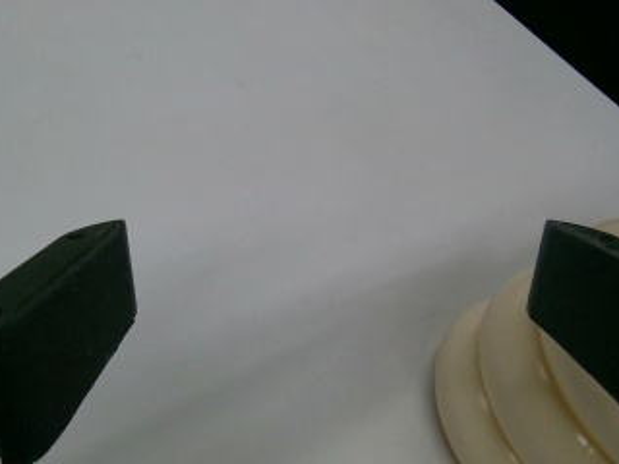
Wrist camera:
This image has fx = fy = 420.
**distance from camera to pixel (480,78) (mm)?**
396 millimeters

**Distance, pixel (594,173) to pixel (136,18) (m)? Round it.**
0.38 meters

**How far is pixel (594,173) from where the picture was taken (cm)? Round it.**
36 centimeters

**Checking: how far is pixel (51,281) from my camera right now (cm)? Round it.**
7 centimeters

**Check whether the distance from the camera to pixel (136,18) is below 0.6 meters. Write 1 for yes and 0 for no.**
1

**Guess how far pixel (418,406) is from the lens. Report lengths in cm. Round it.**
19 centimeters

